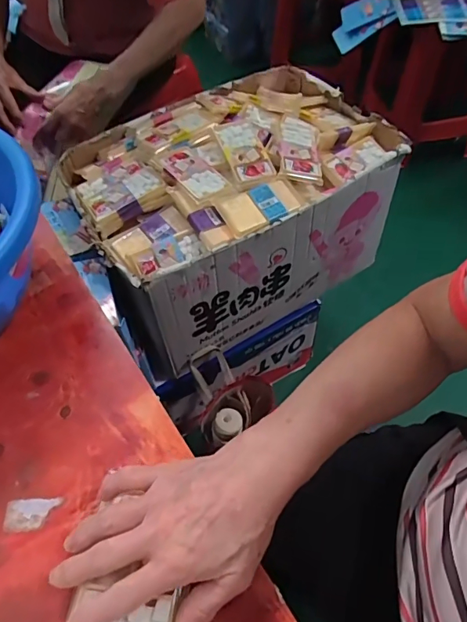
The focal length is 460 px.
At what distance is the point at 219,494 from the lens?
0.312 metres

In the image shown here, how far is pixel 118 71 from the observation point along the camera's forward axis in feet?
2.889

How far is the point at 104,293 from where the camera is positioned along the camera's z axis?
2.399ft

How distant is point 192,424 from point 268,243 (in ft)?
1.666

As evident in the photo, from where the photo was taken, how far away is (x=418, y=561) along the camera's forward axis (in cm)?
35.7

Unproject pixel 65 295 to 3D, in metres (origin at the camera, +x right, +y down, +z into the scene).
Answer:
(-0.179, -0.016, 0.490)

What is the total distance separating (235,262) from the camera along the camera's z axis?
0.726 meters

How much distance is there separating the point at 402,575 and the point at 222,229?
1.633ft

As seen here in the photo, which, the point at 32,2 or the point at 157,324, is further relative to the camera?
the point at 32,2

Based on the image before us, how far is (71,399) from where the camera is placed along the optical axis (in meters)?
0.419

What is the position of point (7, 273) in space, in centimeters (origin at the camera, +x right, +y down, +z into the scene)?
(-19.9, -3.3, 40.6)

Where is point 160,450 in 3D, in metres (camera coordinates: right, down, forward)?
(-0.062, 0.117, 0.389)

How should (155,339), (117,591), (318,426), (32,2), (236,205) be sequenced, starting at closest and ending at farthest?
(117,591), (318,426), (236,205), (155,339), (32,2)

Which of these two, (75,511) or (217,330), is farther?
(217,330)

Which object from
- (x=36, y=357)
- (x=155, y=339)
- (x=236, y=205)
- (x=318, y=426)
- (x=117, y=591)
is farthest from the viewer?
(x=155, y=339)

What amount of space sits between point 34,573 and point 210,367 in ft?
1.953

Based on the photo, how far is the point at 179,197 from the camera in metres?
0.730

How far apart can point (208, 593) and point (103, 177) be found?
0.696 meters

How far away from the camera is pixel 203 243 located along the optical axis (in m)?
0.714

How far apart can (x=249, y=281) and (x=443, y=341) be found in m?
0.443

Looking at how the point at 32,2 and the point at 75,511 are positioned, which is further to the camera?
the point at 32,2

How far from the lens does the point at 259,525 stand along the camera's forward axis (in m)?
0.308

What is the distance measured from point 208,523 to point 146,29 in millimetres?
989
